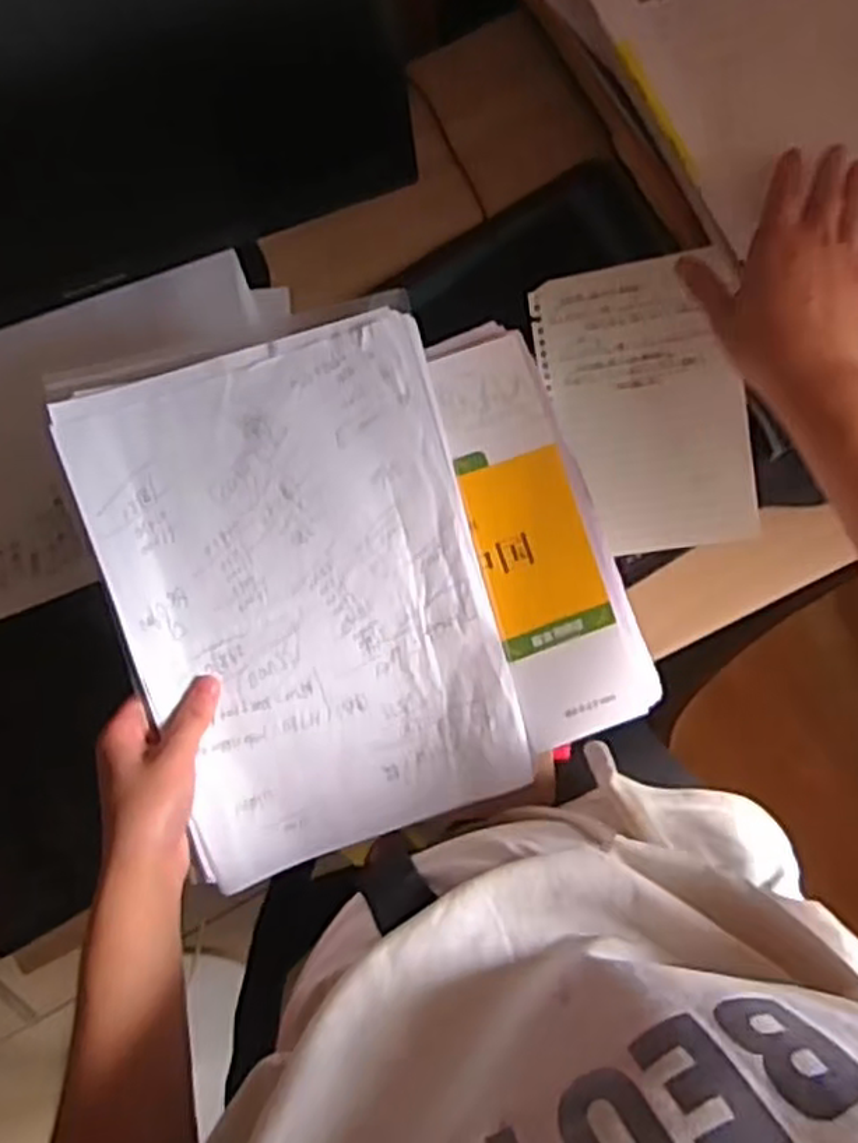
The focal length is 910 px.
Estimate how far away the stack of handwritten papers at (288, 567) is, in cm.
54.6
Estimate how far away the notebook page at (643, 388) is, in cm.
65.5
